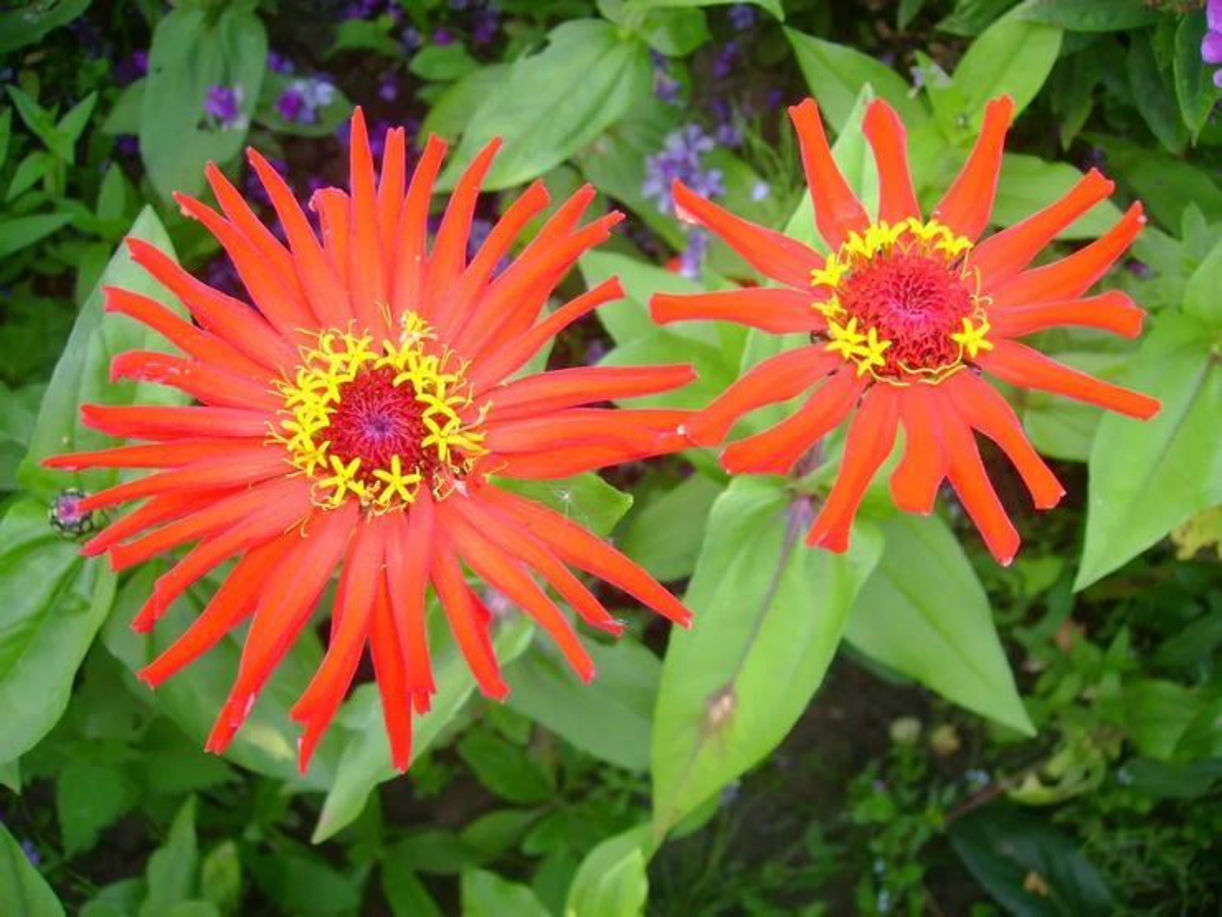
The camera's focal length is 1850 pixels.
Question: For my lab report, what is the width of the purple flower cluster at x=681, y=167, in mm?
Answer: 18 millimetres

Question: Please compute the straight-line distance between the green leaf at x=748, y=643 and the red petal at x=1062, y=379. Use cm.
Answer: 8.2 centimetres

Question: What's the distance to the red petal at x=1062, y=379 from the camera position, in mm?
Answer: 250 millimetres

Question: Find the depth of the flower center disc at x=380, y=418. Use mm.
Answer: 263 millimetres

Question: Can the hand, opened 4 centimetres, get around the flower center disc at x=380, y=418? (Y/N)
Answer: Y

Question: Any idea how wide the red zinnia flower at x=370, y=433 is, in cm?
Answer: 9.0 centimetres

